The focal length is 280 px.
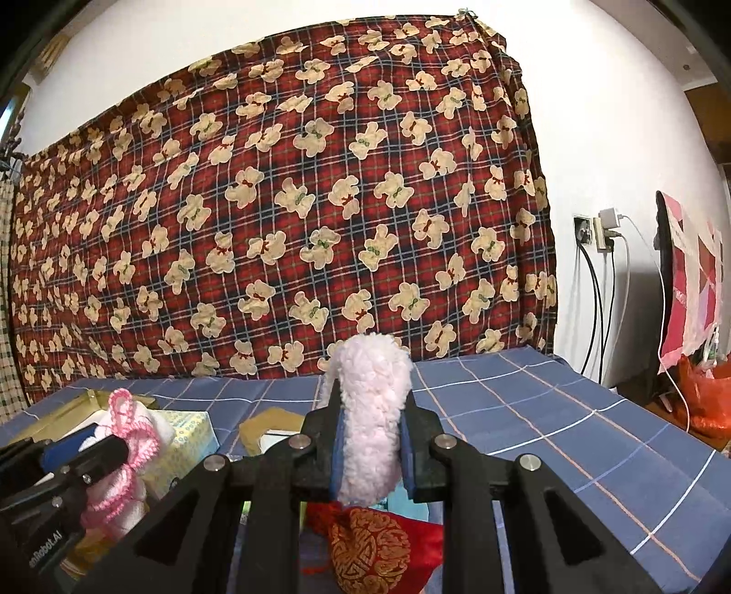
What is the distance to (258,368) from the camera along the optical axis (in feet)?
1.703

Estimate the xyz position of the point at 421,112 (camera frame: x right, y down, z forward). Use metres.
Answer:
(0.111, -0.422, 0.466)

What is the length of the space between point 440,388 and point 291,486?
0.393 m

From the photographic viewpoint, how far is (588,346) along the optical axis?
0.582 meters

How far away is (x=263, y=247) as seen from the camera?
1.524ft

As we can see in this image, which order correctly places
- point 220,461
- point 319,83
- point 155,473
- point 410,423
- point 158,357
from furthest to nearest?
point 158,357 > point 319,83 > point 155,473 > point 410,423 > point 220,461

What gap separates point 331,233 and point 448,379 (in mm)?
324

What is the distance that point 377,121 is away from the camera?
1.494ft

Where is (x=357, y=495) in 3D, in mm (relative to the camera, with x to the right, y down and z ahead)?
(-4, 63, 83)

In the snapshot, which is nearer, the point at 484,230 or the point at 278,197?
the point at 278,197

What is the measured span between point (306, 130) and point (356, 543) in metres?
0.563

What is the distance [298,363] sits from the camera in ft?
1.726

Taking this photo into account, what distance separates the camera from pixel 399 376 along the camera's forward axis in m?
0.103

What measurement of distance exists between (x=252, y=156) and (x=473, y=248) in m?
0.458

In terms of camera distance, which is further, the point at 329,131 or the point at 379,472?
the point at 329,131

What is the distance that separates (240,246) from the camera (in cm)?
45.8

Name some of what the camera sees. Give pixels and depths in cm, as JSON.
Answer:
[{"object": "white box", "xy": [270, 432], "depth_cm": 23.4}, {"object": "blue checked tablecloth", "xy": [548, 411], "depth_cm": 29.9}, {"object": "socket", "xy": [598, 233], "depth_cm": 53.8}, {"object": "red bear-print blanket", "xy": [297, 228], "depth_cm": 46.9}]

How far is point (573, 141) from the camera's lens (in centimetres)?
50.9
